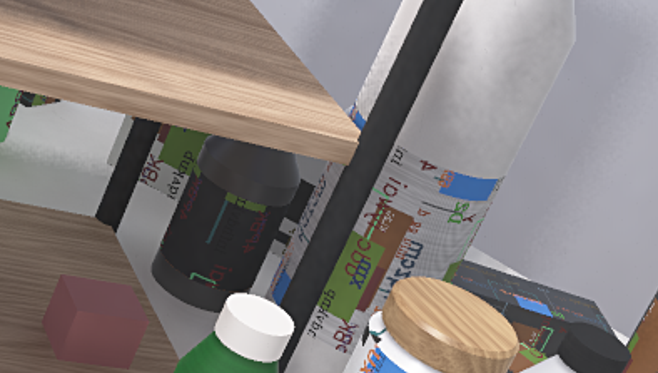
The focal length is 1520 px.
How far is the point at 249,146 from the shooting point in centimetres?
84.0

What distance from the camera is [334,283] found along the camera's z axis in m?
0.79

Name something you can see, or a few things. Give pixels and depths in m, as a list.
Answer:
- block (94, 321): 0.729 m

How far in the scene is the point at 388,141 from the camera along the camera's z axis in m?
0.66

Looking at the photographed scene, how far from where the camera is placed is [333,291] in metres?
0.79

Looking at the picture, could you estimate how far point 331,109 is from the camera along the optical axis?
685 millimetres

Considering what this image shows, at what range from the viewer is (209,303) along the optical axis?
86.6 centimetres

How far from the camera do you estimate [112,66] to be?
0.62m

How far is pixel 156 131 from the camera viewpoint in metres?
0.87
